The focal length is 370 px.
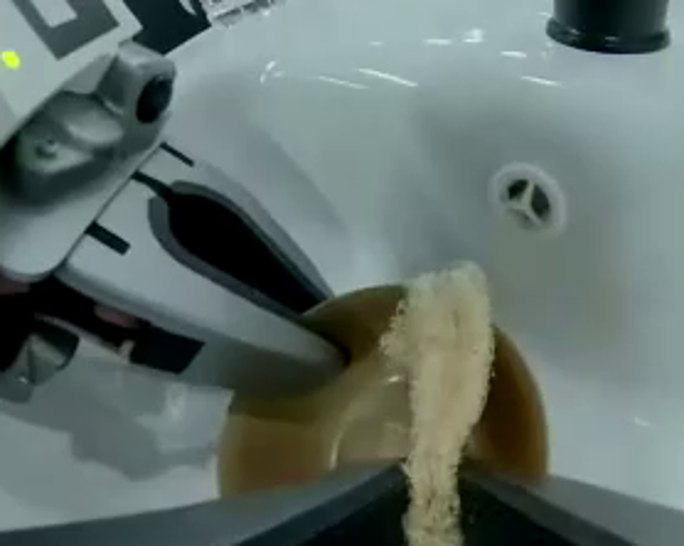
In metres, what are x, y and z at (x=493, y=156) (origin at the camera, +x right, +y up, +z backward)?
(0.045, 0.037, -0.105)

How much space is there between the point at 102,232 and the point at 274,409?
0.089 meters

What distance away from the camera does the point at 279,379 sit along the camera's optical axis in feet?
0.455

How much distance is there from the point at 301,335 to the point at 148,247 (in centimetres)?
6.1

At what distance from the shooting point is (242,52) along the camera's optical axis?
0.211m

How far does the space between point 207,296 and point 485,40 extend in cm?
13.3

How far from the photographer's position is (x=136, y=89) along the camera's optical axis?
11.8 cm

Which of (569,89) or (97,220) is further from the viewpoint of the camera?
(97,220)

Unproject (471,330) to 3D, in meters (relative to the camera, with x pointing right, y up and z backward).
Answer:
(0.036, -0.016, -0.099)

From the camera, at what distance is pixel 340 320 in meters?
0.142

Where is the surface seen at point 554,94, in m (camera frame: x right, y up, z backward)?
(0.059, 0.053, -0.089)

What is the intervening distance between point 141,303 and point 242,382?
4.5 cm

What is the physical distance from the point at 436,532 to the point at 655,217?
103 mm

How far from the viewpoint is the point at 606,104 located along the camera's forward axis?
0.079 meters

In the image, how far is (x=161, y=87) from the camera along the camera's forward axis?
0.126 meters

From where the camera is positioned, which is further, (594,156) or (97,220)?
(97,220)

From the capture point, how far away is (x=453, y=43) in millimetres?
123

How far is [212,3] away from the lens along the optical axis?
25.0 centimetres

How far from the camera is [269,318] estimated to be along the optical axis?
0.451 ft
